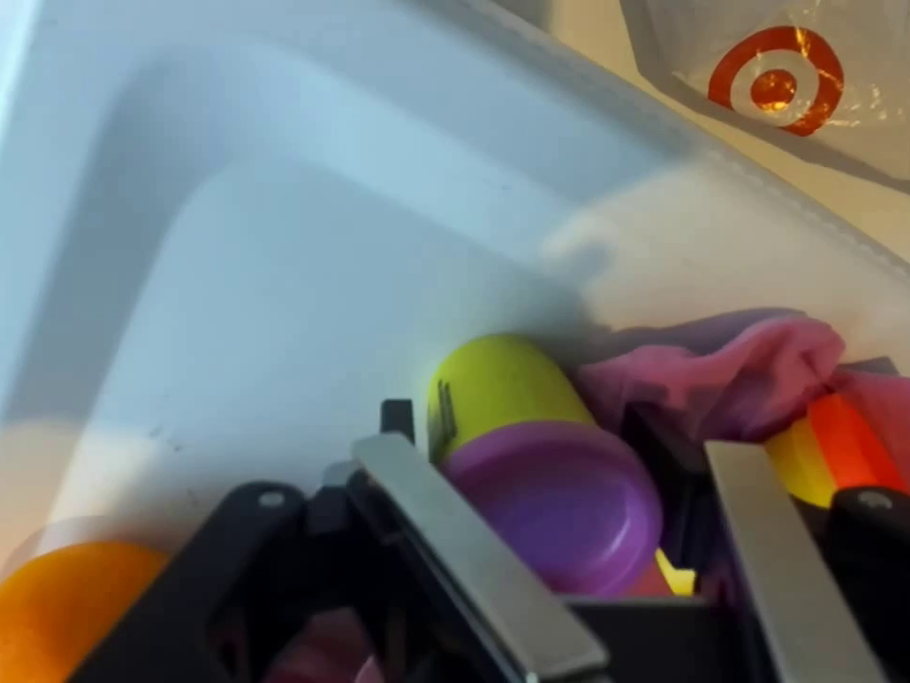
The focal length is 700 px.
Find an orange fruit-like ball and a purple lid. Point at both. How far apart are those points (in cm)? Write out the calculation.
Orange fruit-like ball: at (56, 605), depth ≈ 17.6 cm
Purple lid: at (554, 480), depth ≈ 13.6 cm
Difference in the image plane ≈ 12.3 cm
Depth difference = 17.6 - 13.6 = 4.0 cm
Total distance = √(difference in the image plane² + depth difference²) = √(12.3² + 4.0²) = 12.9 cm
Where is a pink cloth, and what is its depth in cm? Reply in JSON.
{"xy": [735, 392], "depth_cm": 17.5}
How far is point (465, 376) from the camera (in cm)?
16.9
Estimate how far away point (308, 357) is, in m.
0.185
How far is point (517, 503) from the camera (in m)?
0.138
